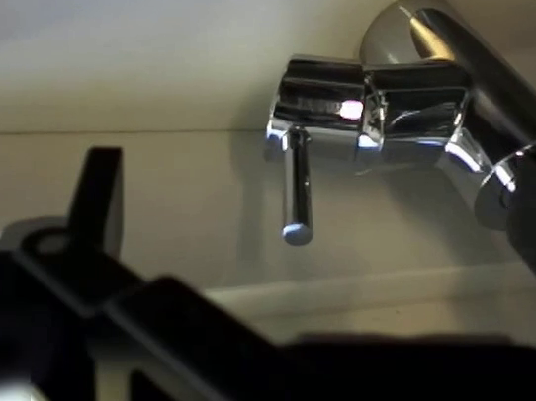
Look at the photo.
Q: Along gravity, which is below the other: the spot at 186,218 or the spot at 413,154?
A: The spot at 186,218.
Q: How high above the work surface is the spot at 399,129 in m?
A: About 0.078 m.
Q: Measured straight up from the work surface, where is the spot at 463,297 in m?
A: About 0.100 m.
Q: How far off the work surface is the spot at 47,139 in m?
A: About 0.000 m.
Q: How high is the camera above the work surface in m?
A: About 0.273 m.
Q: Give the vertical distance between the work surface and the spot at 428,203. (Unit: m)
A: About 0.059 m.
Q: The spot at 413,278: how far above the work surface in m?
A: About 0.098 m.
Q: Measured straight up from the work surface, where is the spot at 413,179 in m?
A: About 0.041 m.
